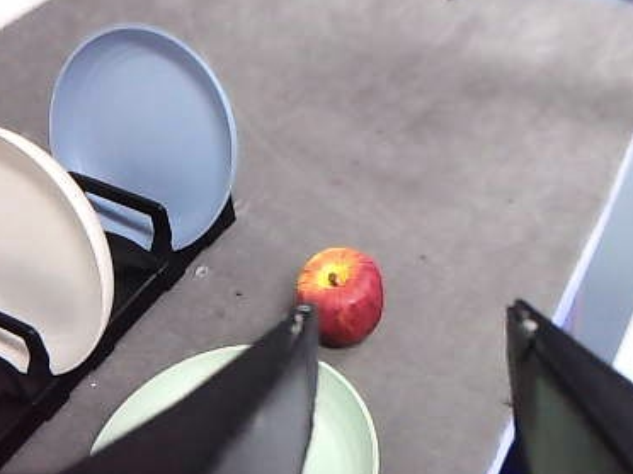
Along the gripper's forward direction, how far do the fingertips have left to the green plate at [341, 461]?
Around 320 mm
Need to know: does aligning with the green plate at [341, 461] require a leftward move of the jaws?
Yes
